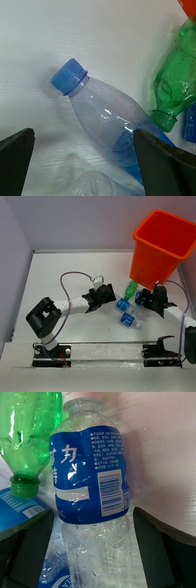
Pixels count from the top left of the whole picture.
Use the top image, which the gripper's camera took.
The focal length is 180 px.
Q1. How far forward until the jaws are level with the blue cap seen at (67, 77)? Tell me briefly.
A1. Around 0.038m forward.

Q2. Is the blue cap seen at (67, 77) located at the right of the gripper, in this picture?
A2. No.

